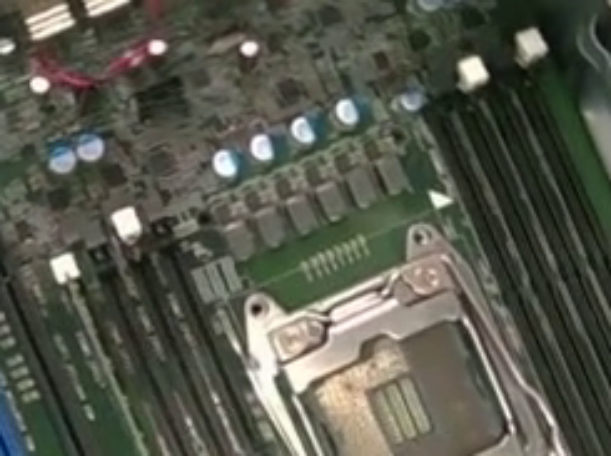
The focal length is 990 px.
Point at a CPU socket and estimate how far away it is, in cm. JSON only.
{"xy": [402, 402], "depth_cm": 31.0}
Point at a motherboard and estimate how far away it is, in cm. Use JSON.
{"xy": [263, 335], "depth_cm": 30.8}
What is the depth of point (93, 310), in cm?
30.6
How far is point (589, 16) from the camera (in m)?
0.29
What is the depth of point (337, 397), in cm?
30.7
